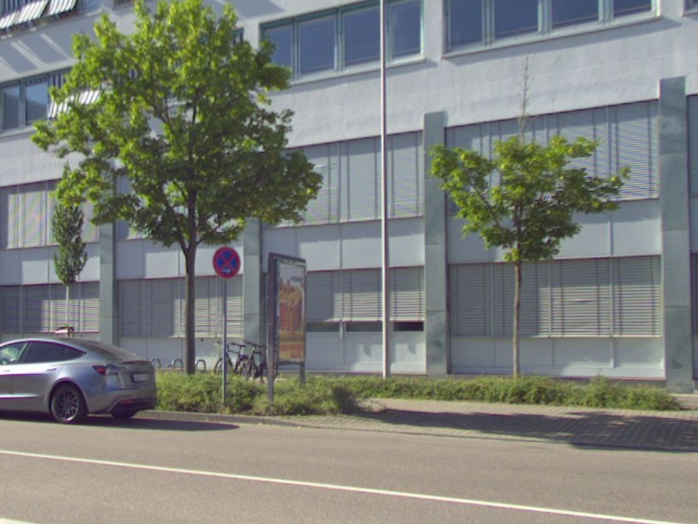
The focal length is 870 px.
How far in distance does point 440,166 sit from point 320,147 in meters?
6.24

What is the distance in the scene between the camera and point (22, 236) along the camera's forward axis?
29.0m

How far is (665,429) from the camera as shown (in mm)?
14665

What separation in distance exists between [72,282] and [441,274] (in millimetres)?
10048

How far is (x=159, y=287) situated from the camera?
1059 inches

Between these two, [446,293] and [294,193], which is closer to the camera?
[294,193]

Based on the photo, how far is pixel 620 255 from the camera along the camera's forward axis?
21969 mm

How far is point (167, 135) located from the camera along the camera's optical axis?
18.1 meters

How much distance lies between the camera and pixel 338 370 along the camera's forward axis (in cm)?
2446

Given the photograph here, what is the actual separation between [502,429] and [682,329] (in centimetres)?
834

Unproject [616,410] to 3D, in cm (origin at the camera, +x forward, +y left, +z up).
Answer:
(1742, -484, -271)

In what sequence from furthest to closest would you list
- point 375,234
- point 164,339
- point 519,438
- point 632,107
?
point 164,339 > point 375,234 > point 632,107 > point 519,438

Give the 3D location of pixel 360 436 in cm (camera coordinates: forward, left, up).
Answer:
(1348, -15, -261)

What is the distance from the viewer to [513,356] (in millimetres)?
22845

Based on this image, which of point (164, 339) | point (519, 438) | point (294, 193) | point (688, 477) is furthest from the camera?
point (164, 339)

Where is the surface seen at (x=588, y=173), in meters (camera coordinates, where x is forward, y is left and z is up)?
(19.28, -4.75, 1.74)

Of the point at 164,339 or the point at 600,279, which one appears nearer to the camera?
the point at 600,279

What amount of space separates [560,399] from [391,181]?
8098 millimetres

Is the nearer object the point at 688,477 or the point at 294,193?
the point at 688,477

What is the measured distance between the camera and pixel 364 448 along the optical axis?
11859mm

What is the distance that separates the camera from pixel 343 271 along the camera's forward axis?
24527 mm

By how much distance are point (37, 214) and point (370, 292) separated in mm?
12426

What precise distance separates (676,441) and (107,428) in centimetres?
843
